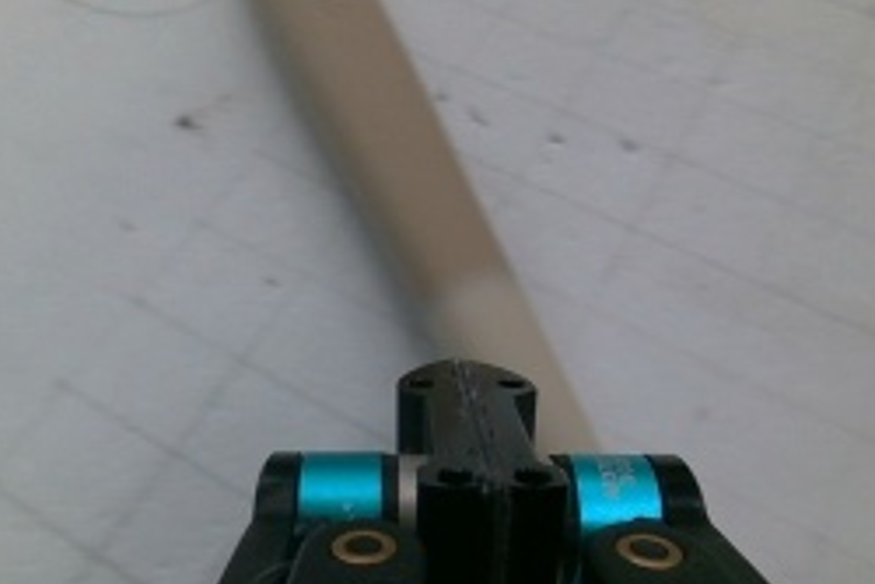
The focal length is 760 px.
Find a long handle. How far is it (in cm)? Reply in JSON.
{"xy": [355, 78], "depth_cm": 15.6}
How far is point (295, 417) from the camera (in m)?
0.127
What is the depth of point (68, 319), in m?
0.136
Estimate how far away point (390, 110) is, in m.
0.152
